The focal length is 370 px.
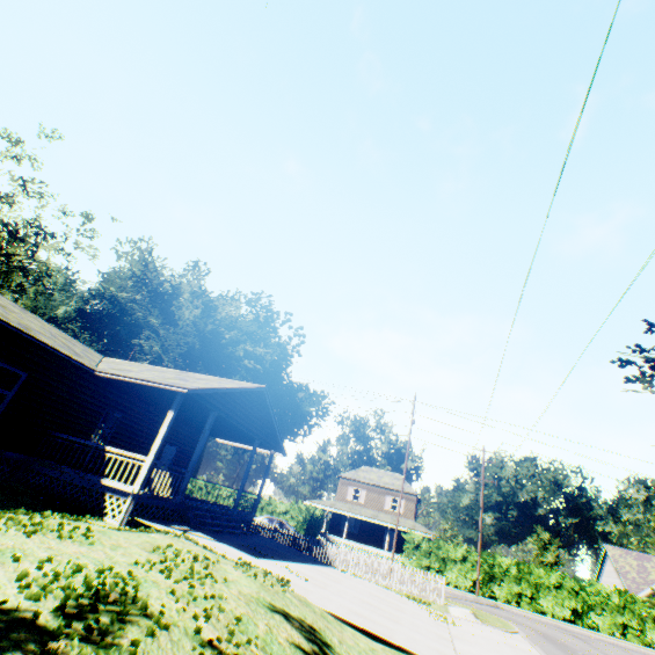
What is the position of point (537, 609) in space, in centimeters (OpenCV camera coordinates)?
(1712, 2287, 3082)

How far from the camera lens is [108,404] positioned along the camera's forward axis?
16957mm

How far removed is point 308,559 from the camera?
58.8 feet

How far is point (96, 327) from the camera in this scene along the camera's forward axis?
6139 centimetres

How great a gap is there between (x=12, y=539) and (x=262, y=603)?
433 cm

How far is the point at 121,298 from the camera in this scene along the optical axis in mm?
63431

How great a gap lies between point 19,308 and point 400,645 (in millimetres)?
18856

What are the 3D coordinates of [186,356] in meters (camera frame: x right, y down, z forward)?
(-23.87, 4.84, 63.68)

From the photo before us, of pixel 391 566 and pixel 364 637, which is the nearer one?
pixel 364 637

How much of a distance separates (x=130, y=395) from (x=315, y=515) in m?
30.0

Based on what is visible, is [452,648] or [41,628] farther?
[452,648]

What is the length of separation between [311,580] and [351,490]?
3917 centimetres

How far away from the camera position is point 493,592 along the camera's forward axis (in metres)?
31.9

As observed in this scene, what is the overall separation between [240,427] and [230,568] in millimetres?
9783

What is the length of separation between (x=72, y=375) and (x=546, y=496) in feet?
305

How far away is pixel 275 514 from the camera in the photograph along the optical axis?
3866 cm

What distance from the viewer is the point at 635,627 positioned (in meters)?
28.9

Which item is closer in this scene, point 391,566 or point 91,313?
point 391,566

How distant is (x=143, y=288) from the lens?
65.9m

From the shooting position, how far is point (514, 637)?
16.0 meters

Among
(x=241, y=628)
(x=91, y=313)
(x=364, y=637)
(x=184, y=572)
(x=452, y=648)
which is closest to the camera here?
(x=241, y=628)

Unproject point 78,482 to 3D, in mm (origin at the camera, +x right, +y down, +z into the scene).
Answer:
(-8543, 5318, 13181)

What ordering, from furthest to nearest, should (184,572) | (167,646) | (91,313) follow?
1. (91,313)
2. (184,572)
3. (167,646)
